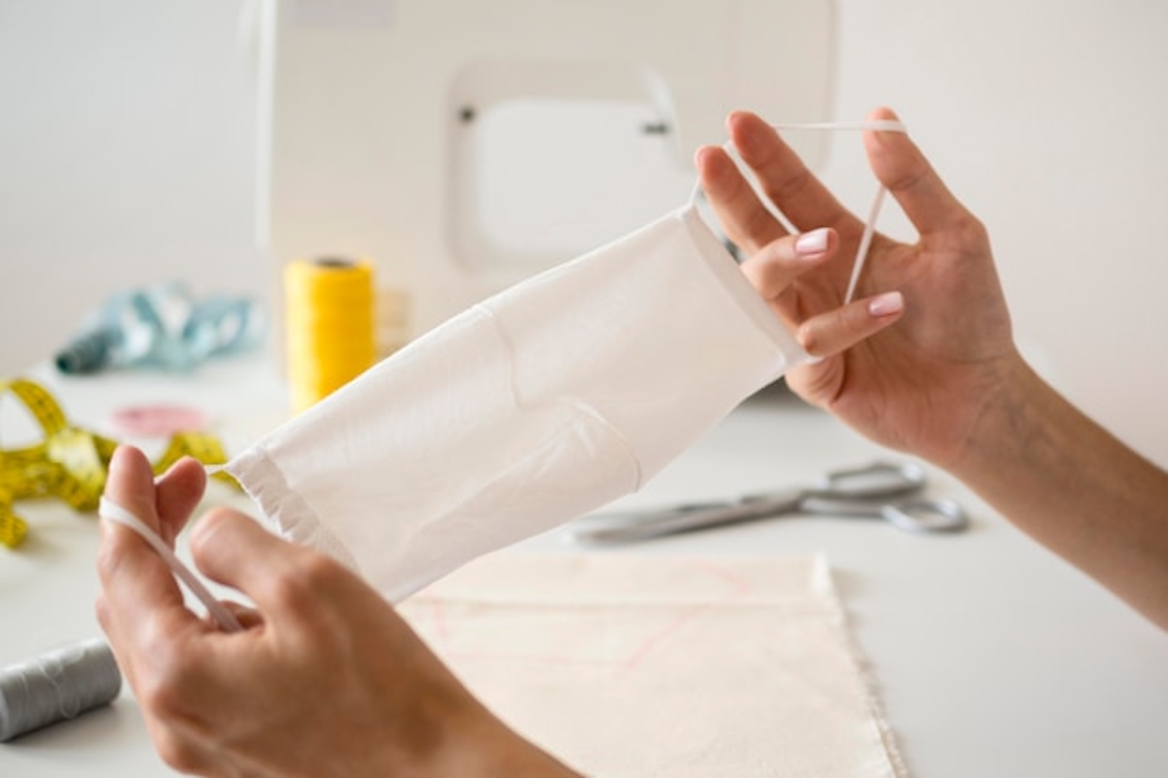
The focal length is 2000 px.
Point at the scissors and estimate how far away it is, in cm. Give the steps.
Pixel: (818, 500)
Endpoints: (568, 527), (952, 500)
Apparent size = √((952 − 568)² + (527 − 500)²) = 385 px
Real size ≈ 18.8 cm
Distance = focal length × real size / apparent size = 2000 × 18.8 / 385 = 97.7 cm
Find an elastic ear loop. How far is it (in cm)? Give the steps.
Pixel: (874, 202)
Endpoints: (821, 122), (855, 293)
Apparent size = √((855 − 821)² + (293 − 122)²) = 174 px
Real size ≈ 7.1 cm
Distance = focal length × real size / apparent size = 2000 × 7.1 / 174 = 81.6 cm
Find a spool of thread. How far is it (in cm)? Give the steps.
Pixel: (327, 325)
Endpoints: (316, 402), (336, 258)
Apparent size = √((336 − 316)² + (402 − 258)²) = 145 px
Real size ≈ 8.0 cm
Distance = focal length × real size / apparent size = 2000 × 8.0 / 145 = 110.3 cm
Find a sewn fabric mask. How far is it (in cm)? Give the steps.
Pixel: (521, 411)
Endpoints: (280, 528), (756, 293)
Apparent size = √((756 − 280)² + (528 − 293)²) = 531 px
Real size ≈ 20.1 cm
Distance = focal length × real size / apparent size = 2000 × 20.1 / 531 = 75.7 cm
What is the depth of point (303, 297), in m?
1.113
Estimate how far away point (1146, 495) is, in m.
0.873
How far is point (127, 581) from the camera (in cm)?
63.8
